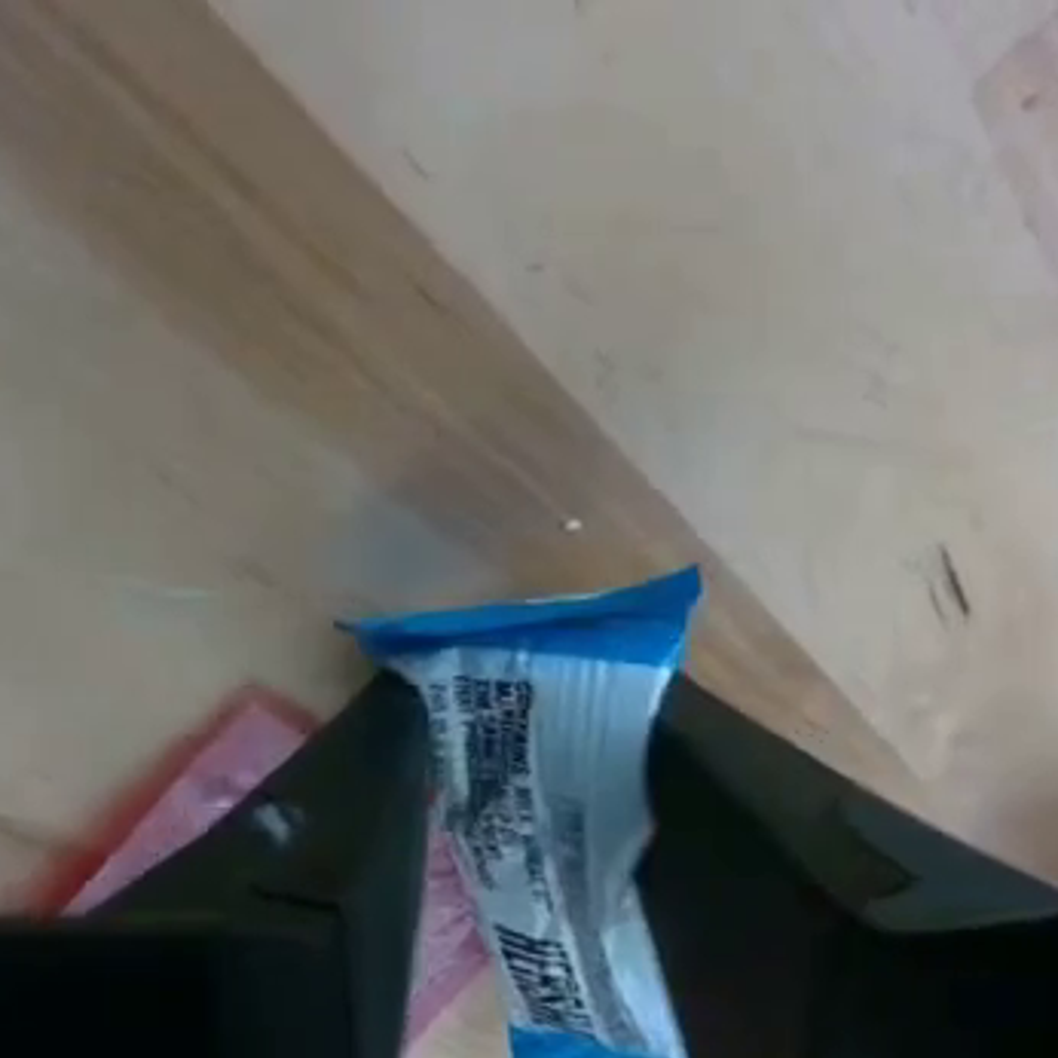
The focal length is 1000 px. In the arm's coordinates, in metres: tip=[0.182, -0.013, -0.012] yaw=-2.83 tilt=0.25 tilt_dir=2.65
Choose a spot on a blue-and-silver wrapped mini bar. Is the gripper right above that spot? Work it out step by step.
Blue-and-silver wrapped mini bar: at (551, 827)
Spot straight below the gripper: (542, 709)
Gap right in the image ~ -0.003 m
Gap up in the image ~ -0.001 m
Image right, in the arm's axes = (cos(yaw), sin(yaw)) = (cos(-2.83), sin(-2.83)) = (-0.952, -0.307)
Image up, in the arm's axes = (-sin(yaw), cos(yaw)) = (0.307, -0.952)
Move = gap right * image right + gap up * image up = -0.003 * (-0.952, -0.307) + (-0.001) * (0.307, -0.952) = (0.003, 0.002) m
Target = tip + move = (0.182, -0.013) + (0.003, 0.002) = (0.185, -0.011) m
Distance to move = sqrt(0.003**2 + 0.002**2) = 0.004 m
Lined up (within 0.02 m)? 0.004 < 0.02, so yes
